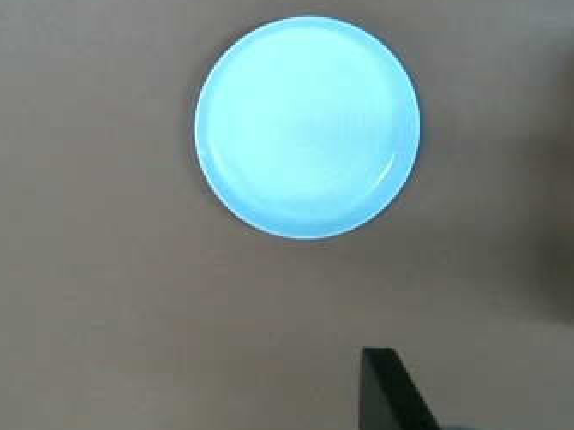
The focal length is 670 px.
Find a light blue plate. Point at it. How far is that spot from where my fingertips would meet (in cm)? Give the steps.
Where the fingertips would meet: at (164, 385), depth ≈ 16.4 cm
Light blue plate: at (309, 122), depth ≈ 56.3 cm
Ahead = object depth − fingertip depth = 56.3 − 16.4 = 39.9 cm
Right of the fingertips ≈ 9.8 cm
Down from the fingertips ≈ -7.2 cm
Total distance = √(ahead² + right² + down²) = √(39.9² + 9.8² + (-7.2)²) = 41.7 cm
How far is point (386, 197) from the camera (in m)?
0.558
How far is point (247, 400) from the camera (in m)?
0.603
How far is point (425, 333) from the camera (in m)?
0.588
